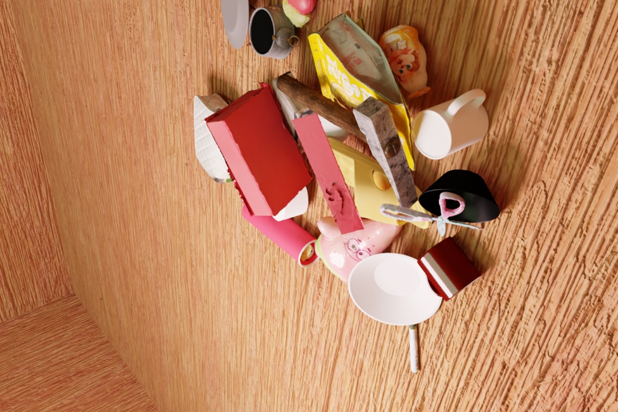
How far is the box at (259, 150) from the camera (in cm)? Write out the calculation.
Edges: (236, 99), (291, 210)
True span parallel to the image plane ≈ 25.2 cm
Span in the image = sqrt((291 - 236)^2 + (210 - 99)^2) = 124 px
Focal length ≈ 580 px
Depth = focal length * true span / span in the image = 580 * 25.2 / 124 = 117.9 cm
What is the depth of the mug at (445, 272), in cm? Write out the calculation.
Edges: (431, 247), (463, 289)
True span parallel to the image plane ≈ 8.8 cm
Span in the image = sqrt((463 - 431)^2 + (289 - 247)^2) = 53 px
Depth = focal length * true span / span in the image = 580 * 8.8 / 53 = 96.3 cm
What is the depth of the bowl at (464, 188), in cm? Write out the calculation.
Edges: (418, 198), (500, 210)
True span parallel to the image plane ≈ 12.7 cm
Span in the image = sqrt((500 - 418)^2 + (210 - 198)^2) = 83 px
Depth = focal length * true span / span in the image = 580 * 12.7 / 83 = 88.7 cm
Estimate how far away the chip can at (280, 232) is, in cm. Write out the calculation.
Edges: (245, 205), (313, 263)
True span parallel to the image plane ≈ 20.6 cm
Span in the image = sqrt((313 - 245)^2 + (263 - 205)^2) = 89 px
Depth = focal length * true span / span in the image = 580 * 20.6 / 89 = 134.2 cm
